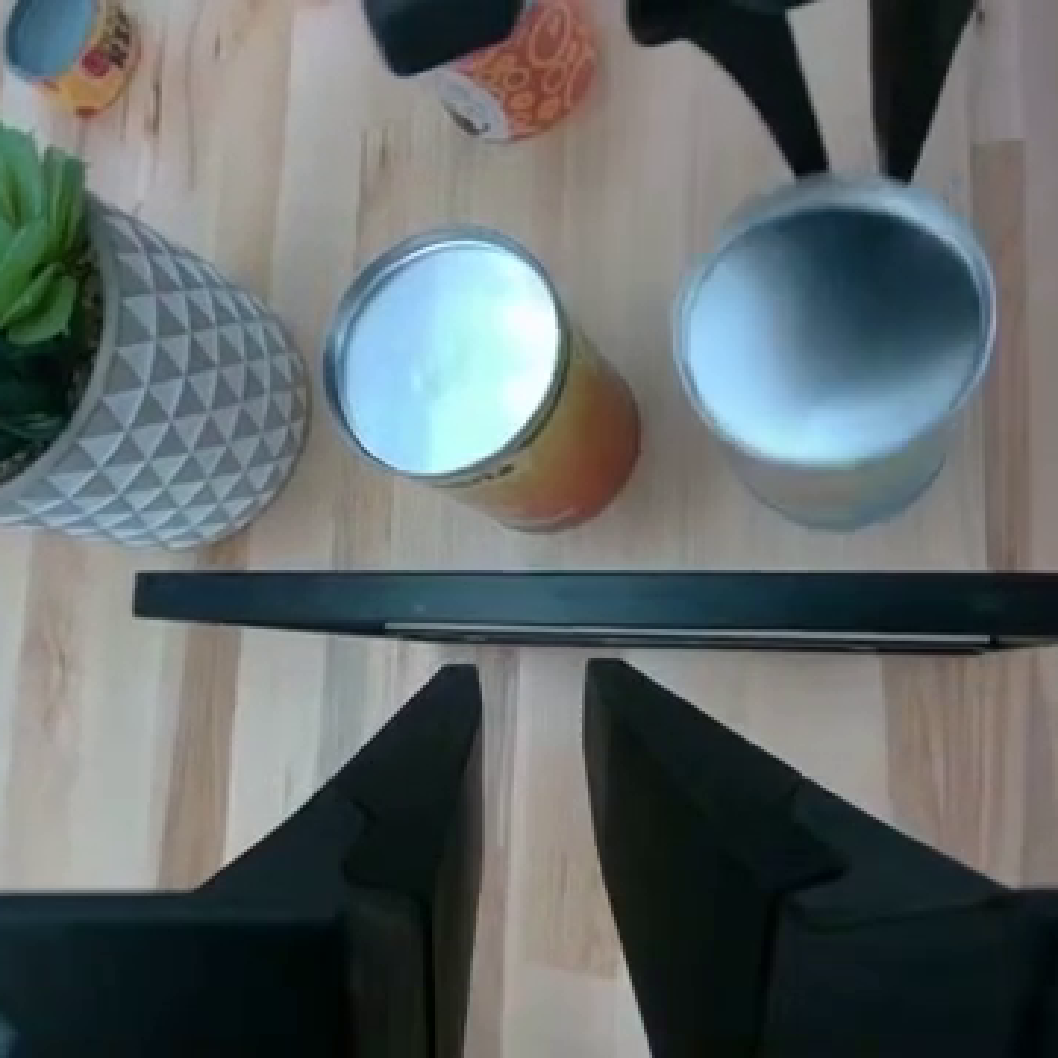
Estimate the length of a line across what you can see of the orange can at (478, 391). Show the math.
Actual size ≈ 6.1 cm
Endpoints: (380, 464), (572, 323)
Apparent size = √((572 - 380)² + (464 - 323)²) = 238 px
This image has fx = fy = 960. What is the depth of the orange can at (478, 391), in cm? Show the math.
Distance = focal length · actual size / apparent size = 960 · 6.1 / 238 = 24.6 cm
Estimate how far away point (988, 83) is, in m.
0.34
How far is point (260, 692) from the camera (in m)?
0.42
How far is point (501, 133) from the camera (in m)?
0.39
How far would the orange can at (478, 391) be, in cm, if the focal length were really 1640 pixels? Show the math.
Distance = focal length · actual size / apparent size = 1640 · 6.1 / 238 = 42.0 cm
